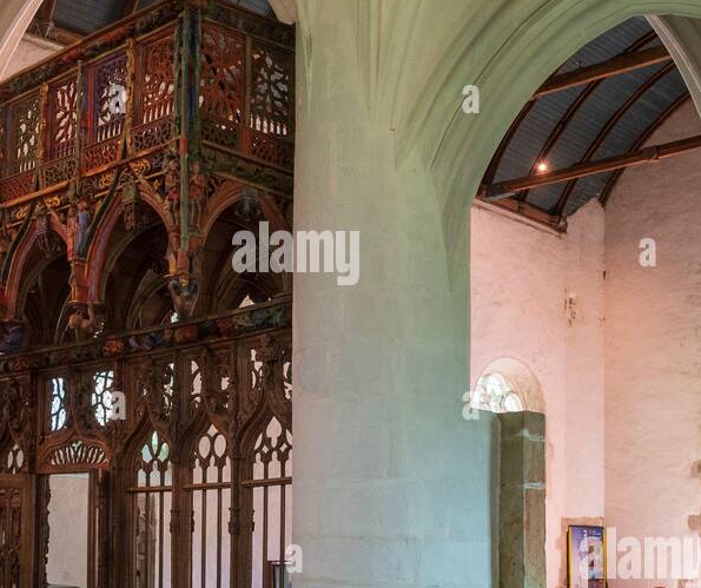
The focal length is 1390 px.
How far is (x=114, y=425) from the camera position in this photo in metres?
9.30

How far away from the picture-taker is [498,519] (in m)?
7.23

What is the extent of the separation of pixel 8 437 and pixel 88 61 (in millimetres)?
3657

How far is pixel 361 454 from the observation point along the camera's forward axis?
6.80 meters

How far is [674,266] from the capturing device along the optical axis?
1961 centimetres

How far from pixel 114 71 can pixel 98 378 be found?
263 centimetres

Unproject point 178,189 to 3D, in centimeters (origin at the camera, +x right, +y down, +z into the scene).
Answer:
(-88, -54, 710)

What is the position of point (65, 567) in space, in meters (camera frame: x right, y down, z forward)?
(-2.73, 2.62, 13.19)

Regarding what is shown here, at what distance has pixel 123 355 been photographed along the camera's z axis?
928 centimetres

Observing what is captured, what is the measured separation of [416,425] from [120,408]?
122 inches

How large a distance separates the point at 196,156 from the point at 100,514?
3.10 metres

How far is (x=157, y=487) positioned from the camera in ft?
29.4

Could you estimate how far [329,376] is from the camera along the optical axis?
695 cm

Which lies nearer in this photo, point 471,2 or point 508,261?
point 471,2

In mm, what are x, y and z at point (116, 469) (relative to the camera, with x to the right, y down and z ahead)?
(-1567, 1173, 9214)

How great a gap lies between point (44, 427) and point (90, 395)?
636 mm

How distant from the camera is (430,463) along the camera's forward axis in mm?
6848

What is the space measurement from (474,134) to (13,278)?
10.5 feet

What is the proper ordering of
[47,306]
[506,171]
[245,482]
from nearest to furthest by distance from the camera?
1. [245,482]
2. [47,306]
3. [506,171]

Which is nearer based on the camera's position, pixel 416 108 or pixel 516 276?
pixel 416 108

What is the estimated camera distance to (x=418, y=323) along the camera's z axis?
691 centimetres

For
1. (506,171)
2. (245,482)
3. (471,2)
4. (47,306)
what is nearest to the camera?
(471,2)

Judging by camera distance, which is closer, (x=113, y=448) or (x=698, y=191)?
(x=113, y=448)
